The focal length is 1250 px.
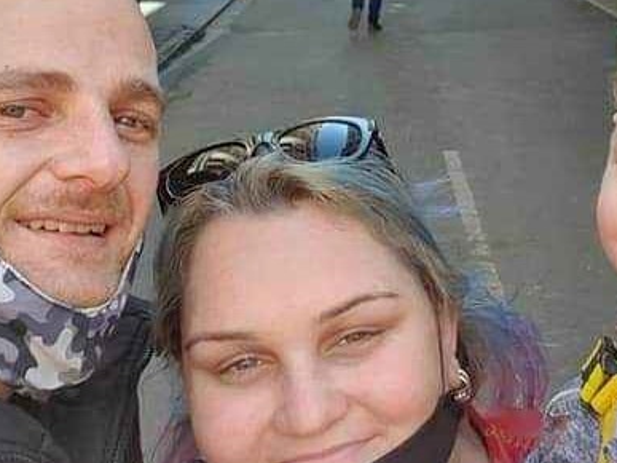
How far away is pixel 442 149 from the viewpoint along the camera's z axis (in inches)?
375

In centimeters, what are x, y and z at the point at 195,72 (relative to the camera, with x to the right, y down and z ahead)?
(-126, -178, 1417)

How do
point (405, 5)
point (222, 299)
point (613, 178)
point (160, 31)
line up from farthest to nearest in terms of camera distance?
1. point (405, 5)
2. point (160, 31)
3. point (222, 299)
4. point (613, 178)

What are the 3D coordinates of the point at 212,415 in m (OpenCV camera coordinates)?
(-0.14, 0.26, 1.81)

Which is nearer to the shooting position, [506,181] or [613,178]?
[613,178]

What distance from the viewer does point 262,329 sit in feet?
5.88

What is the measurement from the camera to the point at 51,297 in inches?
64.2

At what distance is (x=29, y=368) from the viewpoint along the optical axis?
5.31 ft

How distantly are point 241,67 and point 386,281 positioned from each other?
1262 centimetres

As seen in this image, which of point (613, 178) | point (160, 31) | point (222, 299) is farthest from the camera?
point (160, 31)

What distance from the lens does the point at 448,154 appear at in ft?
30.6

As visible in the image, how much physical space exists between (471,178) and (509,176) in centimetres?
26

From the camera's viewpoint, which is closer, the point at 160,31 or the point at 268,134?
the point at 268,134

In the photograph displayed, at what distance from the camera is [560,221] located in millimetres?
7360

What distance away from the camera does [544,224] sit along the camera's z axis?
289 inches

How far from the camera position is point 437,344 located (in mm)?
1946

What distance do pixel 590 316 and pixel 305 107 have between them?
6.09 metres

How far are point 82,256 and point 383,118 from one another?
30.3 feet

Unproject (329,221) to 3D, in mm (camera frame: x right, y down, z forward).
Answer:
(32, -16, 1904)

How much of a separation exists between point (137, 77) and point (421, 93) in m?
10.5

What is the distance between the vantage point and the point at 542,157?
9.07 meters

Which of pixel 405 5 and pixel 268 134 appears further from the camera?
pixel 405 5

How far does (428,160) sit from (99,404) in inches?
295
